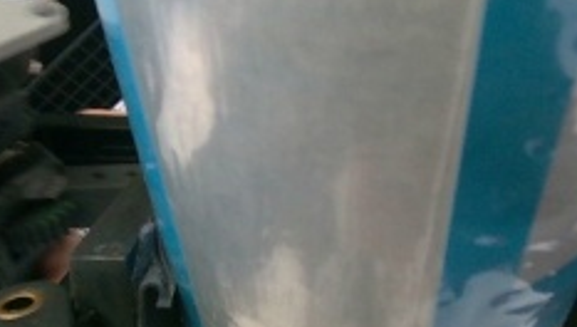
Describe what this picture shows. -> A blurry close-up of a shiny grey surface with blue sides fills most of the view, with dark parts and a black mesh behind it on the left.
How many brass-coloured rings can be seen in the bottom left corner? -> One
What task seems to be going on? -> Something shiny with a grey middle and blue sides seems to be being handled or approached up close.
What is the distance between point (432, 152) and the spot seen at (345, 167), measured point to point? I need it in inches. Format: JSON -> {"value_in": 0.3}
